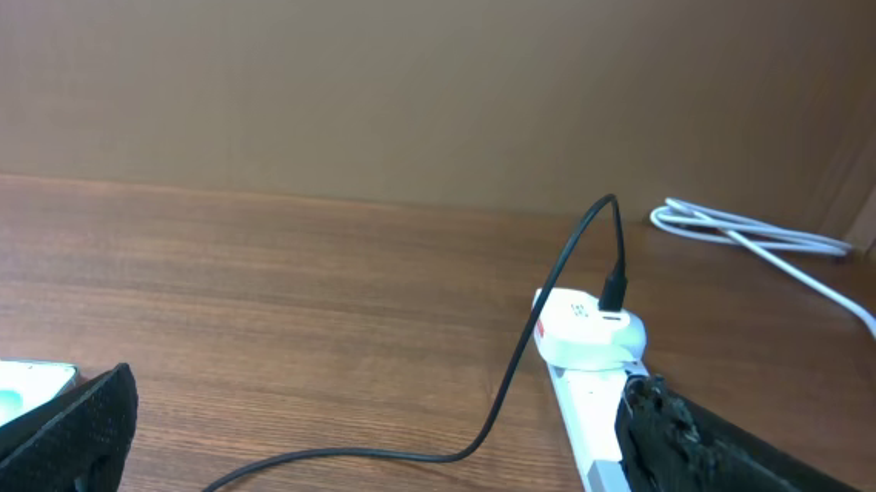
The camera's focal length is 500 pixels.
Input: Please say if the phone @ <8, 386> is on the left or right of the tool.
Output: That's left.
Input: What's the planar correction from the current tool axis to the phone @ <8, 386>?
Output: You'd move 24.0 centimetres left and 16.4 centimetres down.
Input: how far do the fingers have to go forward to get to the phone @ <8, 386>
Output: Close to 17.1 centimetres.
